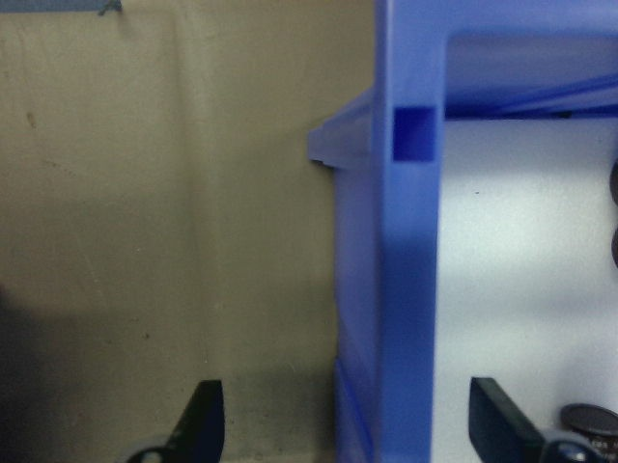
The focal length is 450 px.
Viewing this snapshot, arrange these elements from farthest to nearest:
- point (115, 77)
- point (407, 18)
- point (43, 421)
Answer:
1. point (43, 421)
2. point (115, 77)
3. point (407, 18)

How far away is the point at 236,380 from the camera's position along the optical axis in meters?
0.230

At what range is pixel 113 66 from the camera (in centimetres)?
19.6

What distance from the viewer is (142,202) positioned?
208mm

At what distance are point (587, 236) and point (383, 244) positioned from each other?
0.177m

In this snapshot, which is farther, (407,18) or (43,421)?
(43,421)

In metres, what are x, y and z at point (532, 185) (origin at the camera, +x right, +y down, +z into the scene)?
(0.102, -0.021, 0.208)

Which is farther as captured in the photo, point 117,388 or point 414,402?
point 117,388

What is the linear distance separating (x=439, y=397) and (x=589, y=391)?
0.147 meters

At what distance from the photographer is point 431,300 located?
0.087 m

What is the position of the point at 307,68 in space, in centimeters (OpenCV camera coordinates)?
(-0.2, -7.5, 20.5)

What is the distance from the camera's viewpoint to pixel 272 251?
220 millimetres

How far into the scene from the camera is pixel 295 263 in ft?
0.728

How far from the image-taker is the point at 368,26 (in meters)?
0.205

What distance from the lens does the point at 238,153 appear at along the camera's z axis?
20.9 centimetres

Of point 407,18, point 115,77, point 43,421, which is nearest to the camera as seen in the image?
point 407,18

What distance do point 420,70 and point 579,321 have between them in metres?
0.200

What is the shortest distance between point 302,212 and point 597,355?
0.168 meters

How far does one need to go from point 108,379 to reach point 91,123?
0.125m

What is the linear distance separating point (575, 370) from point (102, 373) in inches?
9.43

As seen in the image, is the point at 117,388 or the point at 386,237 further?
the point at 117,388

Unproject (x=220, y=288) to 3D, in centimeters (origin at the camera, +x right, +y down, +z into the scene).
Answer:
(-4.6, 2.9, 22.0)

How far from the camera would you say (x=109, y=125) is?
0.657 feet
